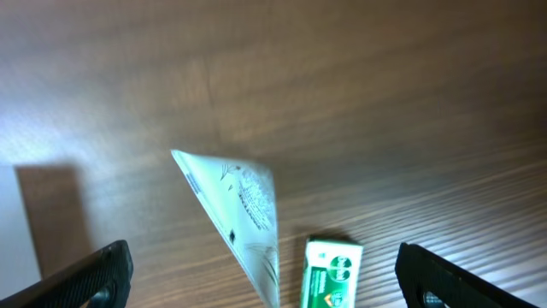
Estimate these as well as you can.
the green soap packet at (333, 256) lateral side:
Right
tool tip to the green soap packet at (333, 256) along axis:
14.9 centimeters
